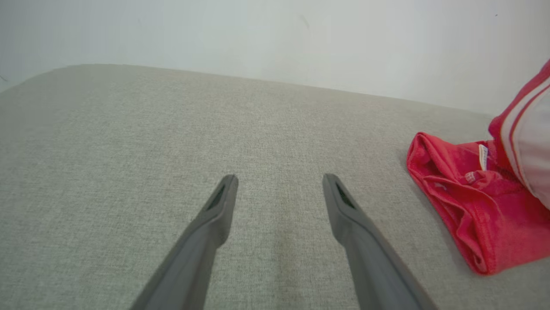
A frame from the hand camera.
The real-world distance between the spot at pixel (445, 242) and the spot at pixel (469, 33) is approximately 73.9 centimeters.
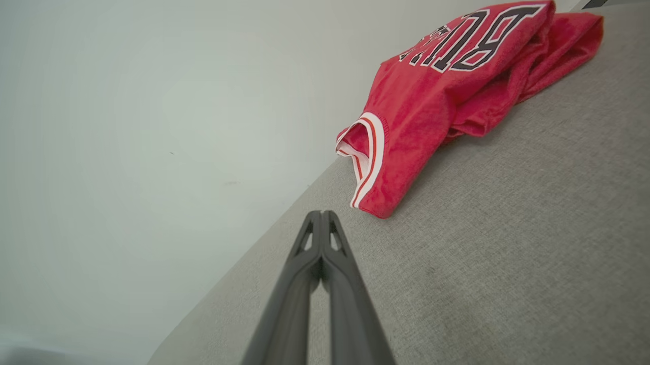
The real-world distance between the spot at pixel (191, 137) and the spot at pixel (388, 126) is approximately 37.8 centimeters.
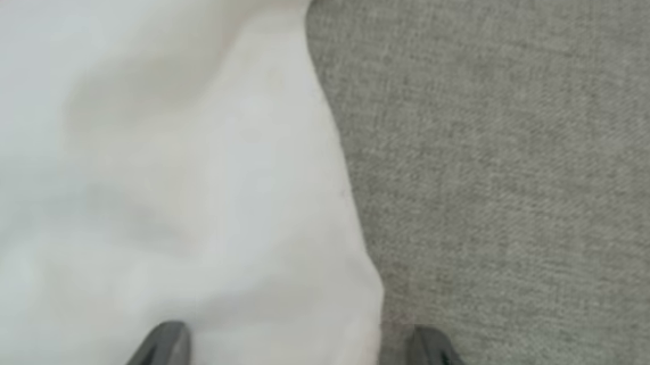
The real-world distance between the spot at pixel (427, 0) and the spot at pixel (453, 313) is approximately 6.9 centimeters.
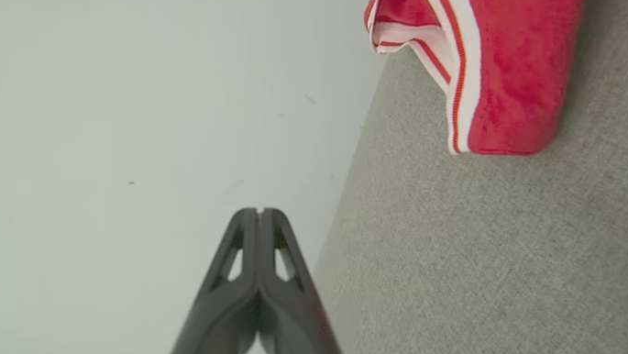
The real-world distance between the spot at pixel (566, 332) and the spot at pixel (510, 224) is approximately 5.0 centimeters.
